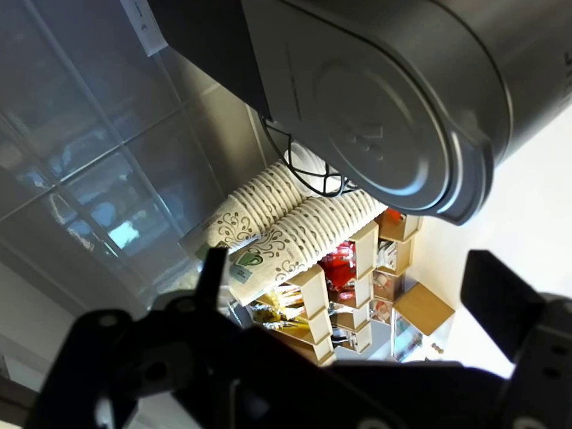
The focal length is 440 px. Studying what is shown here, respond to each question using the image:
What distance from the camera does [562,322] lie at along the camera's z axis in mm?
112

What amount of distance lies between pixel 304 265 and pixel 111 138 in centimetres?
33.9

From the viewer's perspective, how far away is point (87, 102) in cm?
55.4

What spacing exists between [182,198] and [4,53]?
356mm

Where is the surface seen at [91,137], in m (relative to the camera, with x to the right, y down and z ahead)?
(-0.267, -0.105, 0.586)

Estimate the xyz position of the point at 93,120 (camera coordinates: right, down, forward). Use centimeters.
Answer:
(-25.9, -12.7, 57.3)

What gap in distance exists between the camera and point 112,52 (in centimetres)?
53.8

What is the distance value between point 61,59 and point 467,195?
0.488m

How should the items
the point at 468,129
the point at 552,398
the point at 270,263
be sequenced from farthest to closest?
the point at 270,263
the point at 468,129
the point at 552,398

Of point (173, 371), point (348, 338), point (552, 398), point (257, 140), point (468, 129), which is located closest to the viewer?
point (552, 398)

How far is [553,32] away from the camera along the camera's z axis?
0.683 ft

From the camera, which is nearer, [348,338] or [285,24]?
[285,24]

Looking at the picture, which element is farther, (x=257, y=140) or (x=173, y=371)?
(x=257, y=140)

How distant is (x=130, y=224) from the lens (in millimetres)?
722

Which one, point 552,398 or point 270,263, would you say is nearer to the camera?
point 552,398

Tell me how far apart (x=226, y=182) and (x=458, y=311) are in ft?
2.067

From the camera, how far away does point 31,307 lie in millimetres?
562

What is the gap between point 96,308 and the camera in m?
0.787

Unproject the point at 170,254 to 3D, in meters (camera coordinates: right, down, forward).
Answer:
(-0.222, 0.076, 0.829)

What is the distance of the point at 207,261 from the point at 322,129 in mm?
166

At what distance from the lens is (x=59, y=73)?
1.678 feet

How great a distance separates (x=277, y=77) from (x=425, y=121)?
122 millimetres

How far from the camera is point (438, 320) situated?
1.071m
